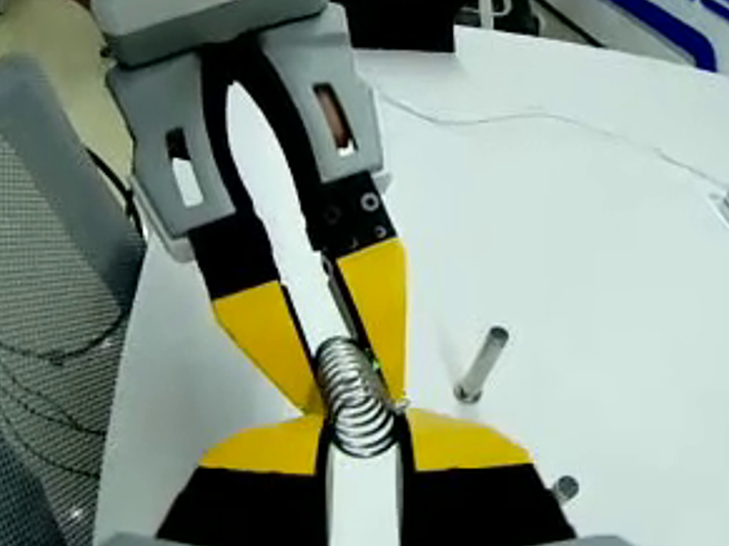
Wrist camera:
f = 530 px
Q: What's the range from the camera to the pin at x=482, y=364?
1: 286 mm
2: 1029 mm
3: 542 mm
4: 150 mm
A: 1: 286 mm
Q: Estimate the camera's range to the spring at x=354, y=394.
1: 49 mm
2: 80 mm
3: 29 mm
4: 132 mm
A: 4: 132 mm
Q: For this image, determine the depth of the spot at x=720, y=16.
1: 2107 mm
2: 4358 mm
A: 1: 2107 mm
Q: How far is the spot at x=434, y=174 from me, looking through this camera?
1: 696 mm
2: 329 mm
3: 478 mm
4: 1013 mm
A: 3: 478 mm
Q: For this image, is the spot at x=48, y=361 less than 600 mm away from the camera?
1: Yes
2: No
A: 1: Yes
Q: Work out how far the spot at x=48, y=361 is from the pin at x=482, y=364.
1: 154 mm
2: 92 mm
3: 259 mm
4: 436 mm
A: 3: 259 mm
